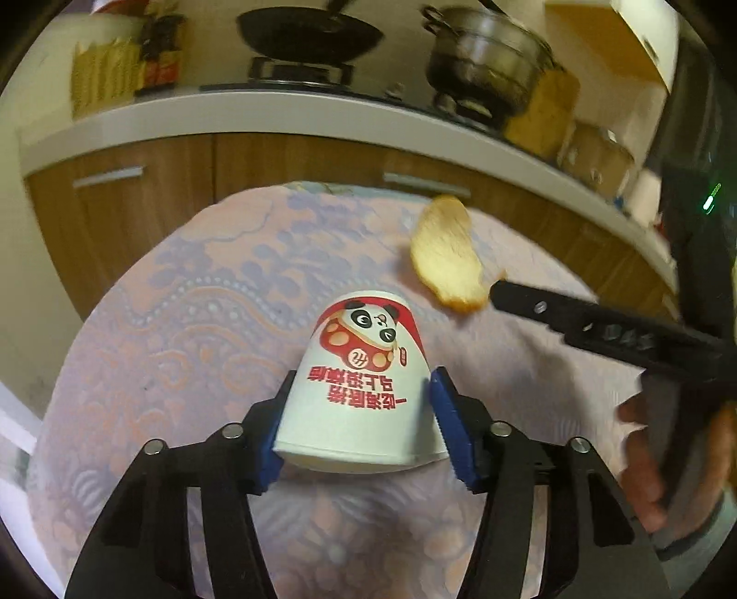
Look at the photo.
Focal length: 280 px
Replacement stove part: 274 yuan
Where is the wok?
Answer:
The wok is on the stove on the counter behind the table.
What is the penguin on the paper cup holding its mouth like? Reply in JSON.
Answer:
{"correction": "The animal printed on the cup is a panda, not a penguin."}
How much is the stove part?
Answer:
274 yuan
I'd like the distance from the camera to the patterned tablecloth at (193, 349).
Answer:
0.135 m
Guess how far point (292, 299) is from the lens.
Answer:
0.181 m
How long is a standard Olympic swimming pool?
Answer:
50 metres
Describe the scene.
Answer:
A black gripper is positioned around a white and red paper cup on a table with a floral cloth, with a piece of peel nearby. Another black device is held by a hand on the right. Behind the table is a kitchen counter with wooden cabinets and cookware on top.
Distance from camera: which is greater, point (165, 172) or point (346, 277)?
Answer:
point (165, 172)
